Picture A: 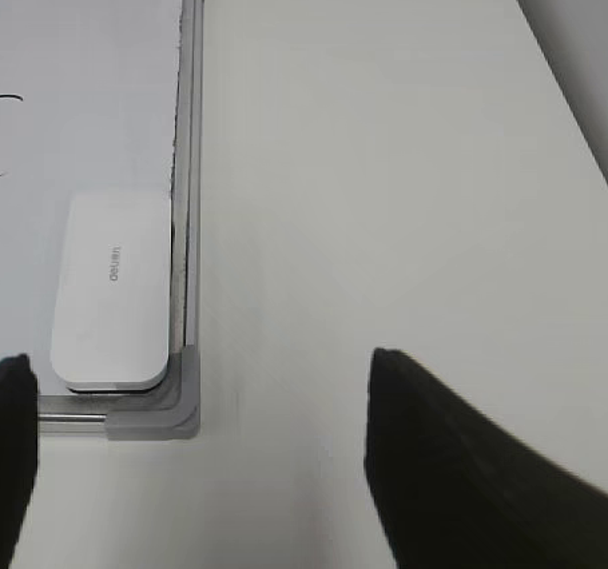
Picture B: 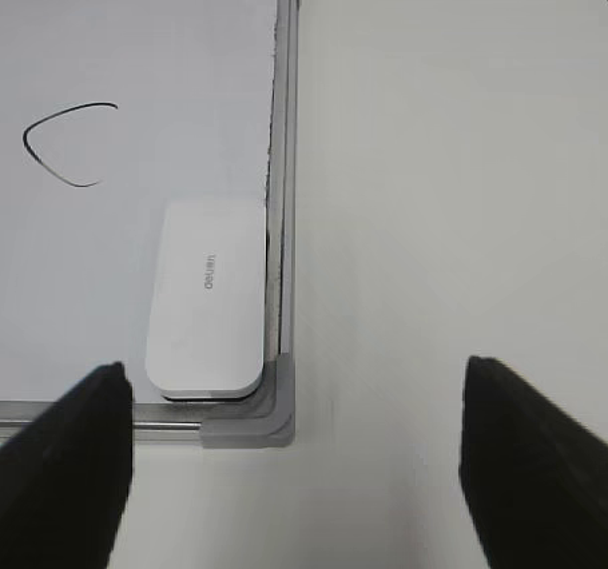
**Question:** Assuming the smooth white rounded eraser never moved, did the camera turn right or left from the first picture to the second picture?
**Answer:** Left

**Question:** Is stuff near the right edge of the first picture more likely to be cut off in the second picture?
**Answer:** Yes

